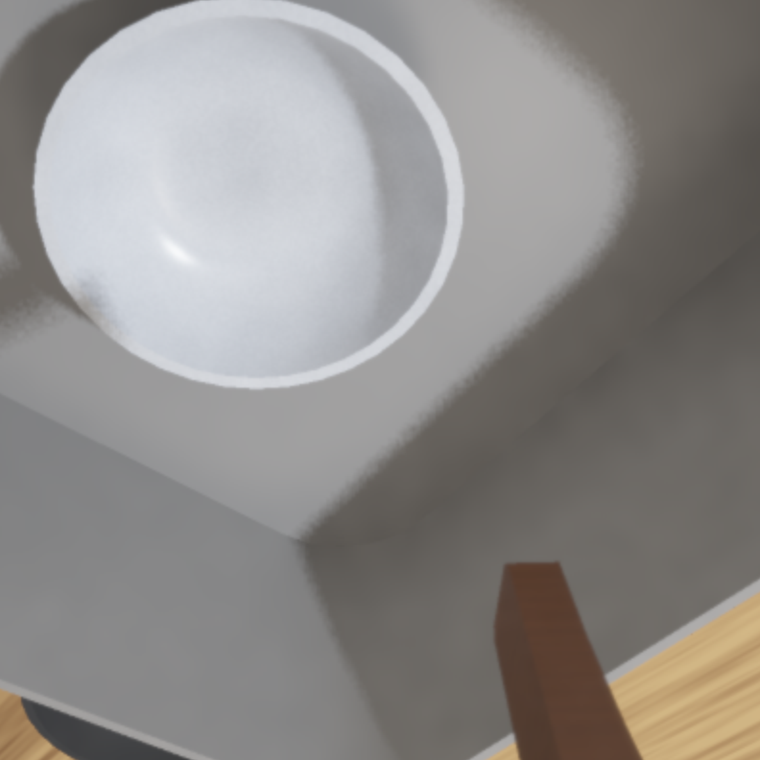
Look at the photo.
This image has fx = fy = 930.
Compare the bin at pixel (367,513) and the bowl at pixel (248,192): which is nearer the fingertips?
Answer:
The bowl.
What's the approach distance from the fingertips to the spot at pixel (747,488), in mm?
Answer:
Approximately 61 mm.
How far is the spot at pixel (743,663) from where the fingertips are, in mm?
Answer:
Approximately 280 mm.
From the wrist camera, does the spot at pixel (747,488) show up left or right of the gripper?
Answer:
Right.
